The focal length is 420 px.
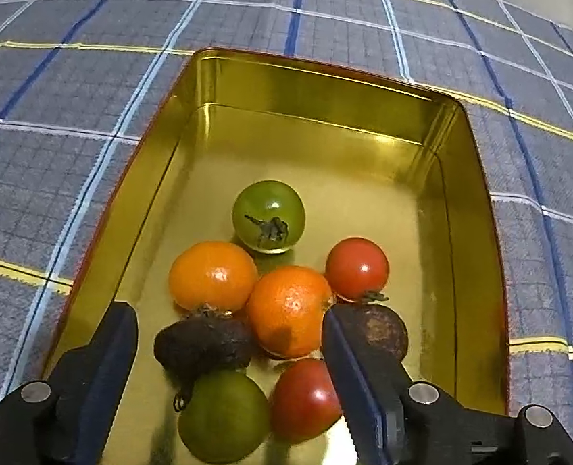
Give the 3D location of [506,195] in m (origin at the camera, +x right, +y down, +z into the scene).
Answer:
(0.159, -0.023, 0.268)

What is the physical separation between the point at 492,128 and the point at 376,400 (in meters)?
0.305

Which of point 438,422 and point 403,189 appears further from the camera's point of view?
point 403,189

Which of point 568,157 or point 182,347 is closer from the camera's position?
point 182,347

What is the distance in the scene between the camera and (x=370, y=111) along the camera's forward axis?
268 mm

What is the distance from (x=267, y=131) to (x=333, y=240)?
89 millimetres

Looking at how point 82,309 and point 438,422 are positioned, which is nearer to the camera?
point 438,422

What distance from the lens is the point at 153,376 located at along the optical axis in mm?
174

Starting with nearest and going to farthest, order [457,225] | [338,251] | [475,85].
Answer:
1. [338,251]
2. [457,225]
3. [475,85]

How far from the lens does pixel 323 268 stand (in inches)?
8.61

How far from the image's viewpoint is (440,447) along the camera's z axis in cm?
6.5

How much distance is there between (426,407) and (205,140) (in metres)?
0.220

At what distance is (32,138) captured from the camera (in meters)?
0.243

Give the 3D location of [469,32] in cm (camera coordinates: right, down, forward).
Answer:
(22.7, -22.9, 41.9)

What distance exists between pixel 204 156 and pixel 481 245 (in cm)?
16.9

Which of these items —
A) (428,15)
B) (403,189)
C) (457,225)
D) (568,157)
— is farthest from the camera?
(428,15)

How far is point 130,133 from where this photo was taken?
25.6 cm

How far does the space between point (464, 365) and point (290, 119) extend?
0.191 meters

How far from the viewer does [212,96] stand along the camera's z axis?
0.268 metres

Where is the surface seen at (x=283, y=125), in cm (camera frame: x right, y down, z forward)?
(-0.1, -7.2, 27.4)

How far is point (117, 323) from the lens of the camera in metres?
0.094

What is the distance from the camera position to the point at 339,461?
16.5cm

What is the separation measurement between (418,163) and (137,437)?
23.5cm
